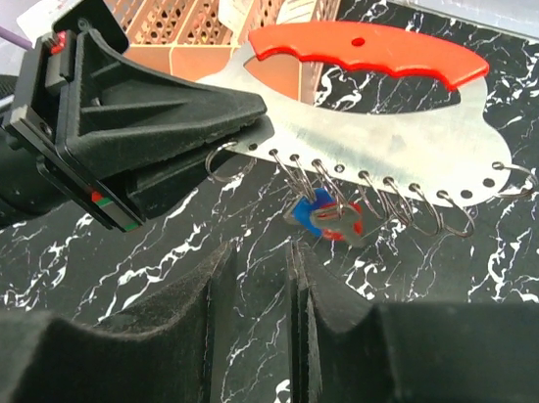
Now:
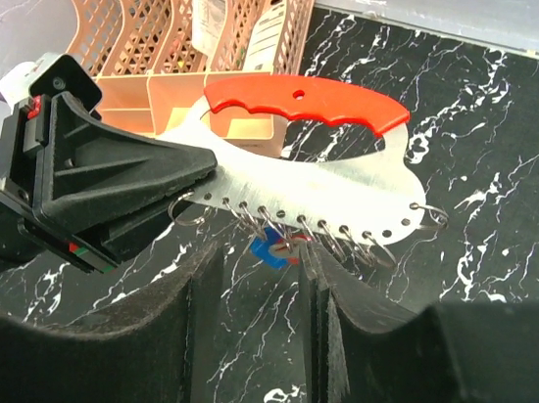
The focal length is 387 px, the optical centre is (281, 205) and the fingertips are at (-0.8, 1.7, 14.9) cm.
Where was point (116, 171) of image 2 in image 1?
[149, 114]
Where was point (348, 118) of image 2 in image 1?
[416, 69]
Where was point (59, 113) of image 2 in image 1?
[85, 51]
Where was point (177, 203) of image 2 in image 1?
[217, 155]
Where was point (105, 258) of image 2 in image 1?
[129, 213]
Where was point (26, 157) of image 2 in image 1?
[48, 94]
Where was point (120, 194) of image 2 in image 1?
[155, 135]
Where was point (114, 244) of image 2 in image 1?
[141, 196]
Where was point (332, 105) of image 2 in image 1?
[398, 54]
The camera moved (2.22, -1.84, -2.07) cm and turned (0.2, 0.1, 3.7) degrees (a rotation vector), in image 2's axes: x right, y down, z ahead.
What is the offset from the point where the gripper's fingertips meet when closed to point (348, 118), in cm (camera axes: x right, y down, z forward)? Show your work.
In image 1: (416, 69)
Lens distortion: small
With the camera's turn undone = (416, 69) rotated by (-0.2, -0.1, -3.7) degrees = (406, 62)
Parallax in x = 406 - 348 = 58 px
Pixels from centre = 406 - 281 = 125 px
Depth = (focal length * move right - pixels from centre * move ahead) / parallax = (387 * 2.22 - 125 * (-2.07)) / 58 = (859.14 - (-258.75)) / 58 = 1117.89 / 58 = 19.3 cm
Right of the camera = (x - centre x) * depth / focal length = (348 - 281) * 19.3 / 387 = 3.3 cm
Down from the camera = (y - centre y) * depth / focal length = (118 - 205) * 19.3 / 387 = -4.3 cm
From the fingertips = (right, down, depth) - fingertips = (3.3, -4.3, 19.3) - (-0.8, 1.7, 14.9) = (4.1, -6.0, 4.4) cm
Between the fingers? no
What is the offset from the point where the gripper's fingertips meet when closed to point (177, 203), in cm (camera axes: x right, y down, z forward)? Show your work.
In image 1: (217, 155)
Lens distortion: small
With the camera's turn undone = (217, 155) rotated by (-0.2, -0.1, -3.7) degrees = (213, 161)
Parallax in y = 161 - 203 = -42 px
Pixels from centre = 161 - 205 = -44 px
Depth = (focal length * move down - pixels from centre * move ahead) / parallax = (387 * (-1.84) - (-44) * (-2.07)) / (-42) = (-712.08 - 91.08) / (-42) = -803.16 / (-42) = 19.1 cm
Right of the camera = (x - centre x) * depth / focal length = (177 - 281) * 19.1 / 387 = -5.1 cm
Down from the camera = (y - centre y) * depth / focal length = (203 - 205) * 19.1 / 387 = -0.1 cm
From the fingertips = (right, down, depth) - fingertips = (-5.1, -0.1, 19.1) - (-0.8, 1.7, 14.9) = (-4.3, -1.8, 4.2) cm
Between the fingers? no
